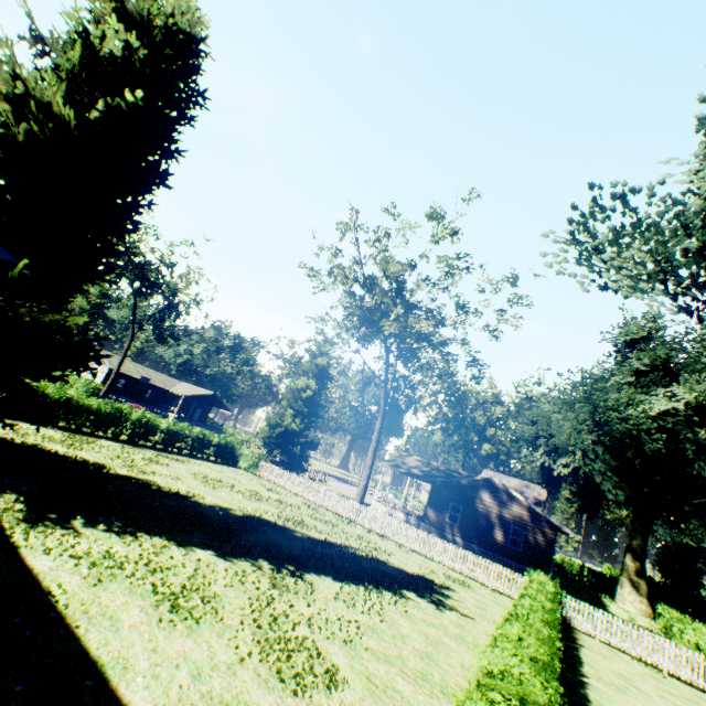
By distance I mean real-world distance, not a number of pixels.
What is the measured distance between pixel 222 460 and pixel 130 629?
26400 millimetres

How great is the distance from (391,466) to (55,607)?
102 feet

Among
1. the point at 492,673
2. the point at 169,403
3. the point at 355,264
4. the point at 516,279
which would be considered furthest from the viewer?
the point at 169,403

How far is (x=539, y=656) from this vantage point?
6902mm

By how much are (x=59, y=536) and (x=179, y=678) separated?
17.1 feet

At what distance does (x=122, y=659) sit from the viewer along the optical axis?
17.8 ft

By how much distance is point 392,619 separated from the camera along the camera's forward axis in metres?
10.7

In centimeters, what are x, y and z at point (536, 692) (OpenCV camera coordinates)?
(261, 482, 501)

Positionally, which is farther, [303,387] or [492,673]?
[303,387]

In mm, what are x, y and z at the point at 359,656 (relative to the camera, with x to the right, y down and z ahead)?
(137, 6847, 7953)

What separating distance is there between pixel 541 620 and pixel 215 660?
8167 mm

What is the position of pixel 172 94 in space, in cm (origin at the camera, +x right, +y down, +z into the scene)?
(-803, -1152, 1572)

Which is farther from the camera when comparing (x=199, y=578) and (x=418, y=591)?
(x=418, y=591)

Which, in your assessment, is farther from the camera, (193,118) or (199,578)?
(193,118)

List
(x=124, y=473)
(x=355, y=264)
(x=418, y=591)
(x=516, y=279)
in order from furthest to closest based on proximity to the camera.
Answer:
1. (x=355, y=264)
2. (x=516, y=279)
3. (x=124, y=473)
4. (x=418, y=591)

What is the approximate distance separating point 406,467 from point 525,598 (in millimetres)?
24992

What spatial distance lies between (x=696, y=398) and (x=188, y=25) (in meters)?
36.1

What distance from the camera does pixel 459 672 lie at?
8.95 meters

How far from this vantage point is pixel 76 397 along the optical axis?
21594mm

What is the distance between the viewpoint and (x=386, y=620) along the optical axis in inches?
412

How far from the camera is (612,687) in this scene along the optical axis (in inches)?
464

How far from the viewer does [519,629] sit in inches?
292

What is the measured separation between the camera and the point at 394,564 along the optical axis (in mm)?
17531
